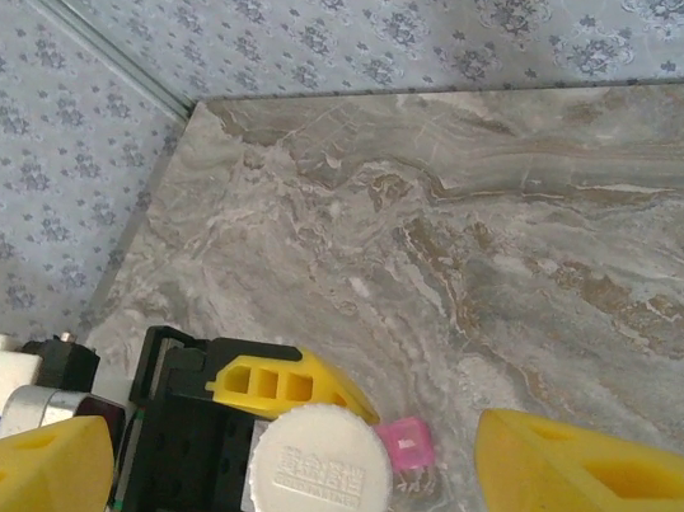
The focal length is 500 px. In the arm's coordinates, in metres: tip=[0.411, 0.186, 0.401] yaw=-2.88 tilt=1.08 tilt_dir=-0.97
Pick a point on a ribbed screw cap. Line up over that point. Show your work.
Ribbed screw cap: at (321, 459)
Where the gripper would land: (564, 510)
Gap right in the image ~ -0.023 m
Gap up in the image ~ 0.003 m
Image right, in the arm's axes = (cos(yaw), sin(yaw)) = (cos(-2.88), sin(-2.88)) = (-0.966, -0.259)
Image up, in the arm's axes = (-sin(yaw), cos(yaw)) = (0.259, -0.966)
Move = gap right * image right + gap up * image up = -0.023 * (-0.966, -0.259) + 0.003 * (0.259, -0.966) = (0.023, 0.003) m
Goal = tip + move = (0.411, 0.186) + (0.023, 0.003) = (0.434, 0.189) m
Distance to move = sqrt(0.023**2 + 0.003**2) = 0.023 m
Lined up before moving (within 0.02 m)? 0.023 >= 0.02, so no
